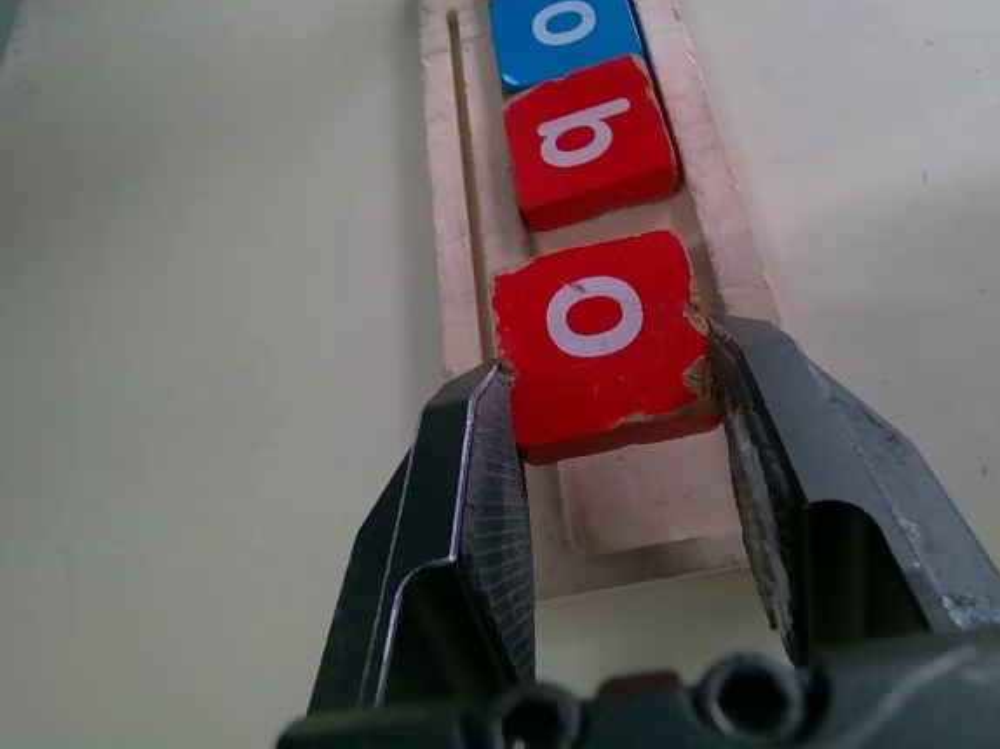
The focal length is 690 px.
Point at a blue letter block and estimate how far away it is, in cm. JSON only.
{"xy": [563, 25], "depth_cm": 15.0}
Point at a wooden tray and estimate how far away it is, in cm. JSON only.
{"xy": [629, 514], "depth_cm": 11.3}
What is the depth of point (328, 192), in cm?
15.8
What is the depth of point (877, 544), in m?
0.059
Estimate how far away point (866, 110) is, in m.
0.140
